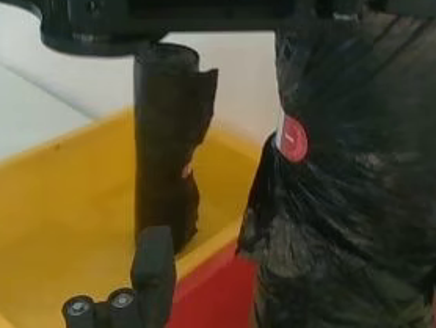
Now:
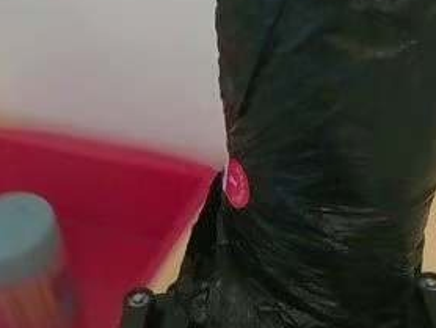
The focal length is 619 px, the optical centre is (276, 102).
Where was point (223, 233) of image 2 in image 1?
on the gripper
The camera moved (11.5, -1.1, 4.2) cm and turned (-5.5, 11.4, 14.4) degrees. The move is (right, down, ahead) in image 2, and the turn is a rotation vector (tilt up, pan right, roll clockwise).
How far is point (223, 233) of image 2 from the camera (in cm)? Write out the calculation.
Same point in image 1: it moves with the camera, so can't triangulate
Estimated depth ≈ 13.2 cm
